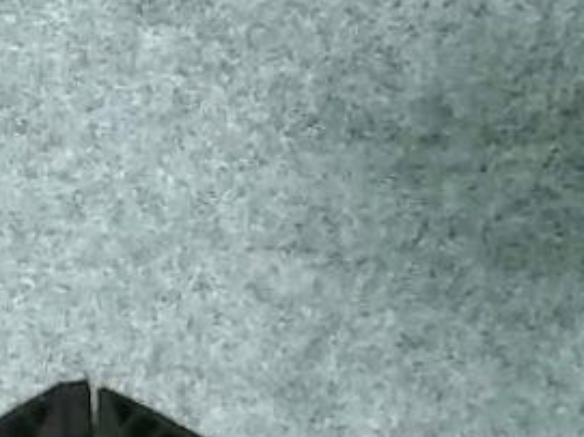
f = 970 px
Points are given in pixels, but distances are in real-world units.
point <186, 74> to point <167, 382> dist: 7 cm
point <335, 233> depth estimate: 21 cm
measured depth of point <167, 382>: 21 cm
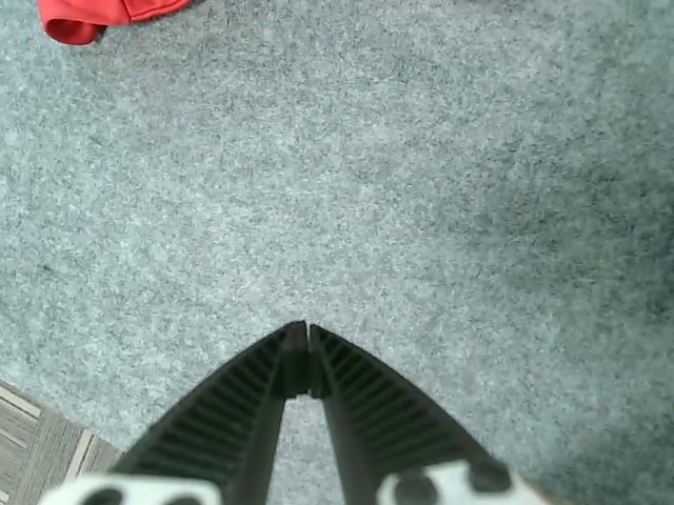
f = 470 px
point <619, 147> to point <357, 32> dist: 14 cm
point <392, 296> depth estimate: 24 cm
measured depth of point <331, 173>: 24 cm
